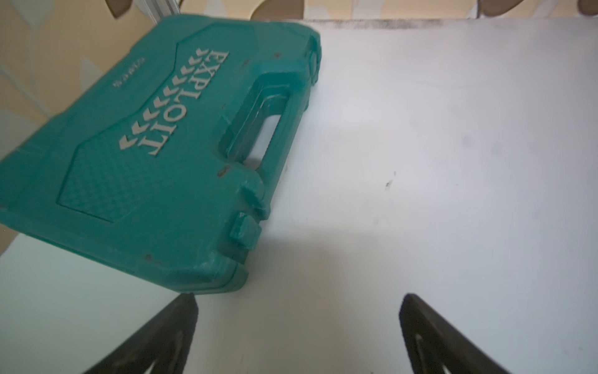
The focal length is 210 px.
Q1. Between pixel (251, 84) and the green tool case at pixel (145, 155), what's closest to the camera?
A1. green tool case at pixel (145, 155)

Q2. distance between pixel (420, 271) and the green tool case at pixel (145, 155) in millimeters?
A2. 200

Q3. Pick the nearer of pixel (261, 202) and pixel (375, 31).
A3. pixel (261, 202)

Q4. Please report the distance between the lens and pixel (420, 271). [millimeters]
A4. 144

Q5. Which is at less depth: pixel (212, 107) or pixel (249, 42)?
A5. pixel (212, 107)

Q6. Measure how far pixel (261, 202) and pixel (212, 107) are from each other. [millimeters]
A6. 79

Q7. Estimate the distance between the camera and pixel (544, 202). [millimeters]
A7. 161

